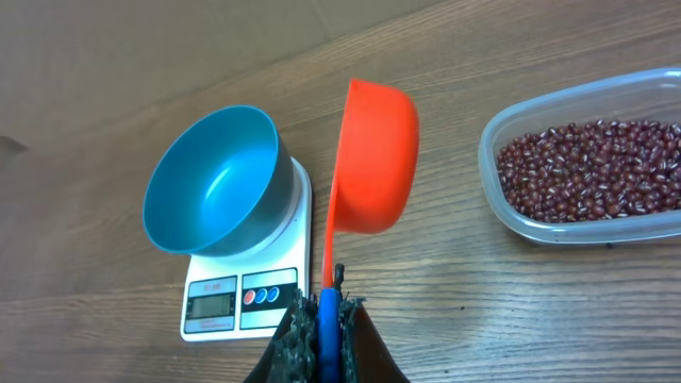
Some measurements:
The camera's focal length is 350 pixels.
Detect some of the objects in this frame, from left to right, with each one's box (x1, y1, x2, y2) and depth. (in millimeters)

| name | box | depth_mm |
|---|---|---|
| blue bowl | [143, 105, 294, 255] | 422 |
| white digital kitchen scale | [180, 159, 312, 342] | 358 |
| clear plastic container | [479, 68, 681, 245] | 253 |

